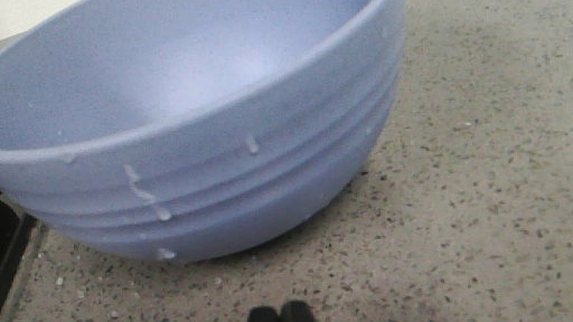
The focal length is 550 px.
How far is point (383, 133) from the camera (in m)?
0.225
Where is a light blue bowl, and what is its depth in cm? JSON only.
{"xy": [256, 37], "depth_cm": 24.3}
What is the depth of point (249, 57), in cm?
24.8
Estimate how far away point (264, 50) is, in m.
0.243
